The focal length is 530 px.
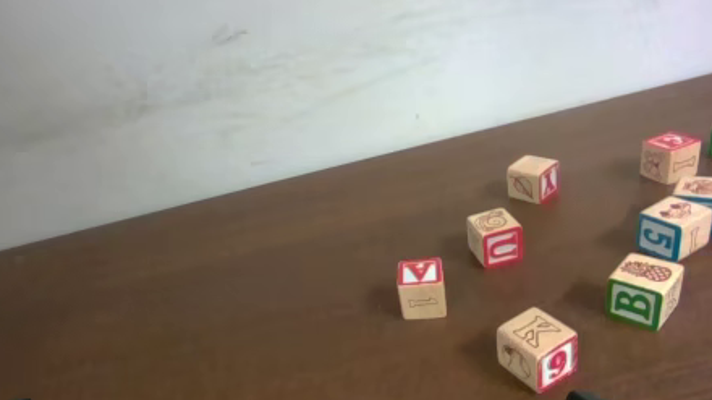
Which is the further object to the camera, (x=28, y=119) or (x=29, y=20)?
(x=28, y=119)

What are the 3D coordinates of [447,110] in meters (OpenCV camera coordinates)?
(0.104, -0.102, 0.631)

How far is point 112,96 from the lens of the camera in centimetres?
56.6

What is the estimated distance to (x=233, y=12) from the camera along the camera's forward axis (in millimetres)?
552

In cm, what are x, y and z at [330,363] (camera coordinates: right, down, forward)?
(-1.7, 10.9, 34.4)

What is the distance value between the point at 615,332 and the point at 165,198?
0.495 metres

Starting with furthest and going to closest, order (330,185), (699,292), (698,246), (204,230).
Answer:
(330,185) > (204,230) > (698,246) > (699,292)

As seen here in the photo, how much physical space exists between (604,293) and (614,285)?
0.033 metres

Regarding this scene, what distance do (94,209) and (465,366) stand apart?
493 mm

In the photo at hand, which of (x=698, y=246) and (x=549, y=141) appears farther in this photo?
(x=549, y=141)

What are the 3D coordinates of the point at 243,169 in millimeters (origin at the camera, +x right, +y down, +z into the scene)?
(-135, -36, 622)

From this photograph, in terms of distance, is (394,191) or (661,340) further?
(394,191)

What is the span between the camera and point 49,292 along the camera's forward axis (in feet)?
1.636

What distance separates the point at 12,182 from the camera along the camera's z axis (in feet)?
1.928

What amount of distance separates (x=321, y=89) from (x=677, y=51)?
407 millimetres

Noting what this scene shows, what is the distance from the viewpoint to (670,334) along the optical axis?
317mm

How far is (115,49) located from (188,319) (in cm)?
31.4

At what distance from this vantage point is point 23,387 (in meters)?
0.374

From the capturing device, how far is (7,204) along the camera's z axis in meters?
0.597

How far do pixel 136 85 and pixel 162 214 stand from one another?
5.98 inches

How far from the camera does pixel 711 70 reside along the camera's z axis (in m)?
0.659

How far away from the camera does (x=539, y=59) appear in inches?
24.53

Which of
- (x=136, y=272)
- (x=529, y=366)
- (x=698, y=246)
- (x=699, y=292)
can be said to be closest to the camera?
(x=529, y=366)
